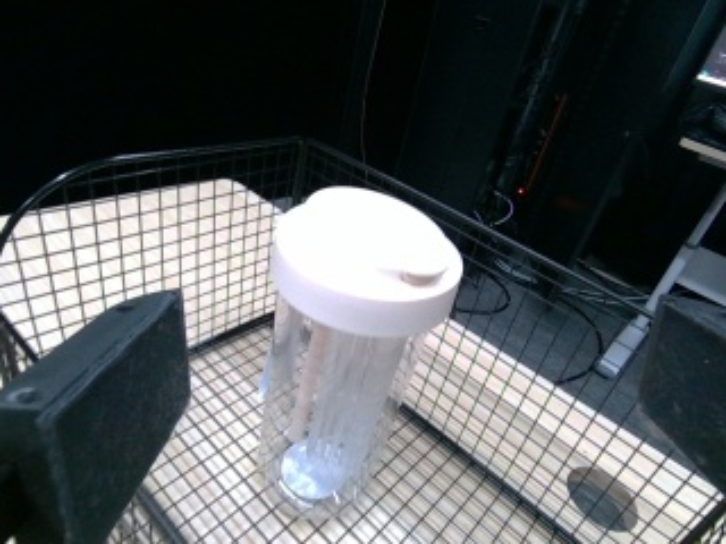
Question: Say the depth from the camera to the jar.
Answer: Looking through the camera, the jar is about 22.8 centimetres away.

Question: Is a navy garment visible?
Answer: Nope.

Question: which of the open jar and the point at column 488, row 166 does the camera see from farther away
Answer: The camera can't see the open jar from here.

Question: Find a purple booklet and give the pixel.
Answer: I don't see the purple booklet anywhere in the frame.

